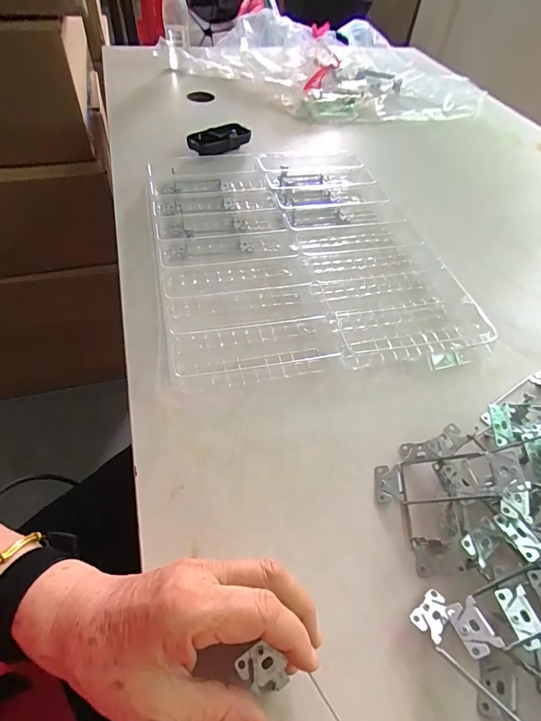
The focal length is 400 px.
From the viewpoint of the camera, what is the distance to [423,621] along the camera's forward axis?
26.7cm

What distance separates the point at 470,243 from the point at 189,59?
707 mm

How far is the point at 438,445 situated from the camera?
13.40 inches

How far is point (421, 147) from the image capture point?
79.0 cm

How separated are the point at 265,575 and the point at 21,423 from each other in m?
1.234

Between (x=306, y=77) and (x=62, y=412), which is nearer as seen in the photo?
(x=306, y=77)

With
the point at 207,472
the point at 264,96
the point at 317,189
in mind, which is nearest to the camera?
the point at 207,472

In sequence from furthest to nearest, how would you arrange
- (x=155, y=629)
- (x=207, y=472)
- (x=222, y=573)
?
(x=207, y=472)
(x=222, y=573)
(x=155, y=629)

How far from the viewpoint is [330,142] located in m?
0.783

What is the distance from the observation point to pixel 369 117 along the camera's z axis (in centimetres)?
82.1

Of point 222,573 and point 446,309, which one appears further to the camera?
point 446,309

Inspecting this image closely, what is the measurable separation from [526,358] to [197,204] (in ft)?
1.502

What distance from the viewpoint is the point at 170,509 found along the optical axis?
1.038 ft

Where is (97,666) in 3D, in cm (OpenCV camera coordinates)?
(-9.1, 16.0, 21.1)

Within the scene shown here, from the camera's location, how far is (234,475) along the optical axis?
0.337 m

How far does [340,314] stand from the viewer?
0.456 m

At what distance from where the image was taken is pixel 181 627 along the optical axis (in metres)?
0.208

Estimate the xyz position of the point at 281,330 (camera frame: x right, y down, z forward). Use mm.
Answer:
(12, -33, 440)

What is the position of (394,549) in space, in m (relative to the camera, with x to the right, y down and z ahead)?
(0.095, 0.145, 0.309)

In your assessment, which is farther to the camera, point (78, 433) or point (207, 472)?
point (78, 433)

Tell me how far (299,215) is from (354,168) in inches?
5.73

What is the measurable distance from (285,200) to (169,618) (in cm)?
53.6

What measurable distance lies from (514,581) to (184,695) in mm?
219
